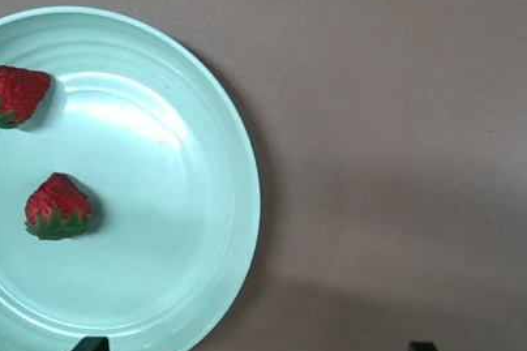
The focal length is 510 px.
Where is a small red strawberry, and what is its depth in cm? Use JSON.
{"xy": [7, 93], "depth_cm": 25.4}
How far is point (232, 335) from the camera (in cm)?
28.9
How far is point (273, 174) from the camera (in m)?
0.281
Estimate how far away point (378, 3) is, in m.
0.271
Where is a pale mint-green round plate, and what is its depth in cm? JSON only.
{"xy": [135, 119], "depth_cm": 27.8}
